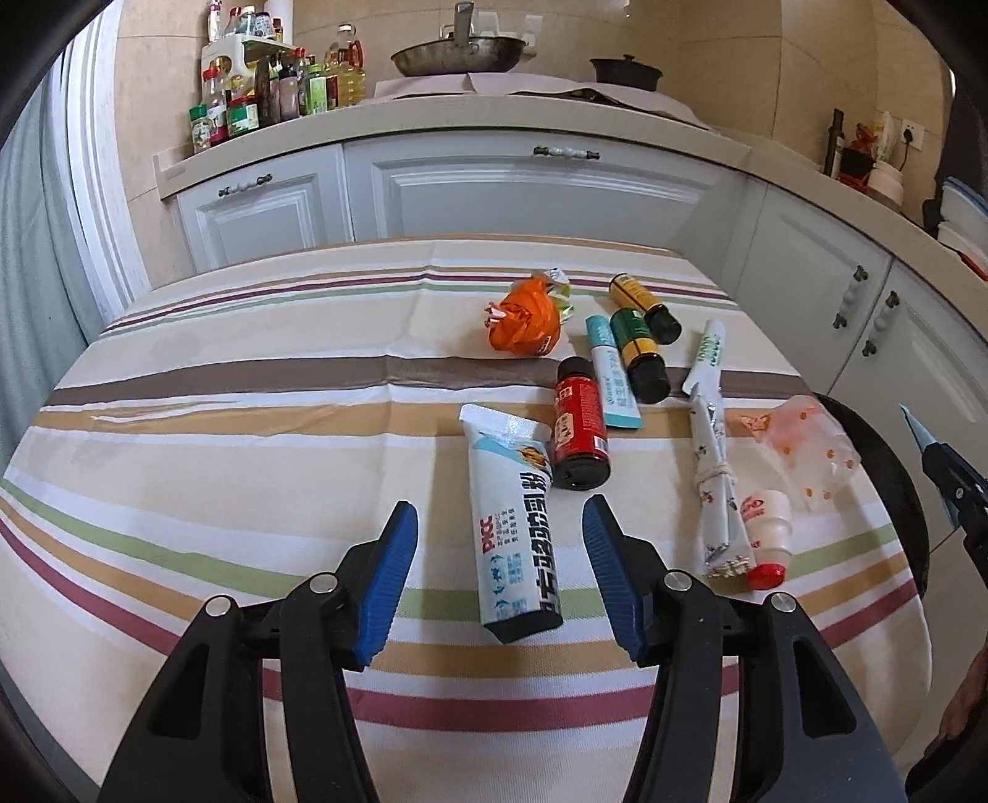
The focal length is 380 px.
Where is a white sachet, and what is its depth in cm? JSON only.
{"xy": [510, 525], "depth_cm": 11.5}
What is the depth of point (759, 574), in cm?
11.3
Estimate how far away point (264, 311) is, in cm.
27.4
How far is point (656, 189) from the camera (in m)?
0.609
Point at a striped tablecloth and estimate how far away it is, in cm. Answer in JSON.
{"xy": [247, 433], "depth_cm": 17.7}
